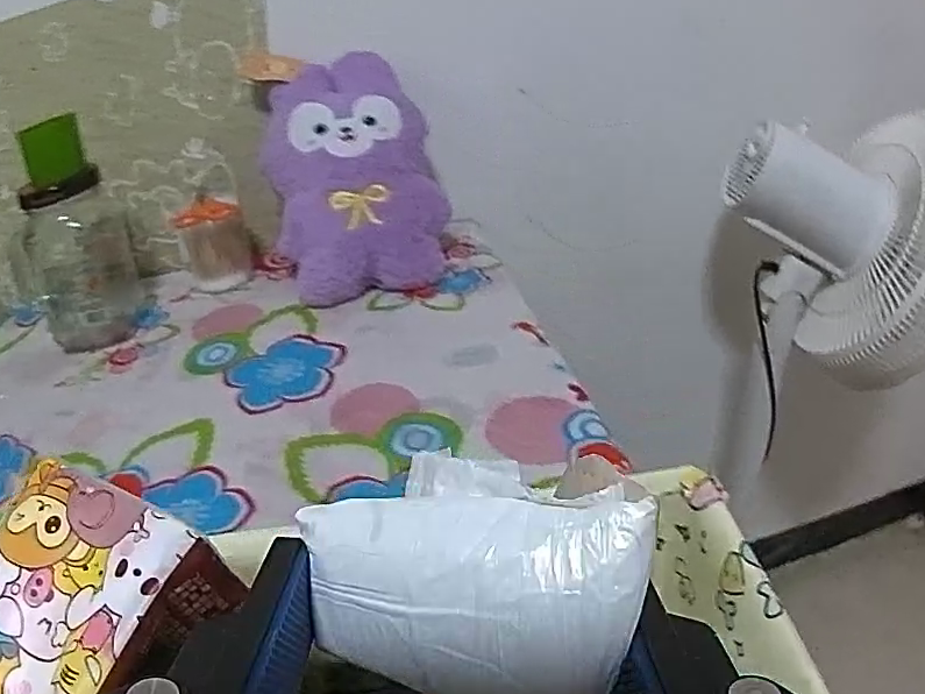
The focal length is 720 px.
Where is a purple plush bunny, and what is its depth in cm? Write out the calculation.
Pixel: (343, 160)
Opposite edges: (278, 191), (429, 161)
Size in pixels = √((429 - 278)² + (191 - 161)²) = 154 px
Real size ≈ 12.5 cm
Depth = focal length × real size / size in pixels = 720 × 12.5 / 154 = 58.4 cm
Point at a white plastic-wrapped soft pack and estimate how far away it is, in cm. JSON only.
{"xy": [472, 590], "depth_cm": 9.6}
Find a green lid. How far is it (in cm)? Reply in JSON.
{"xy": [52, 144], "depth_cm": 46.5}
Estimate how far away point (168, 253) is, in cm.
65.9
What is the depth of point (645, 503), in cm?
9.4
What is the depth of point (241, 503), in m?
0.367
